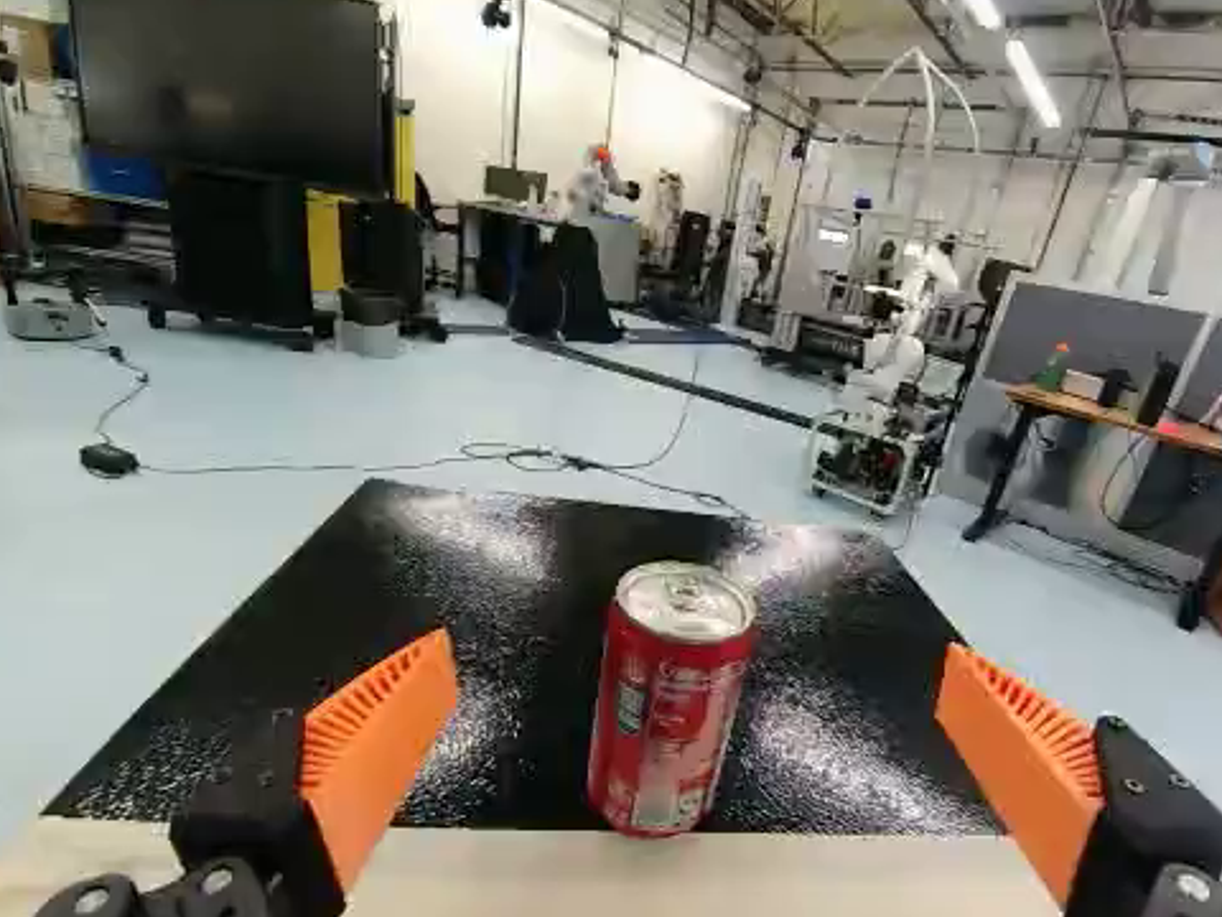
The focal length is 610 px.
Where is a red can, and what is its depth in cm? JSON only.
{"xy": [675, 653], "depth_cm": 21.7}
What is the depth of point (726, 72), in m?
7.42
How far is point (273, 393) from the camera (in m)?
2.96
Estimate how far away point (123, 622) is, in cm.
137.9
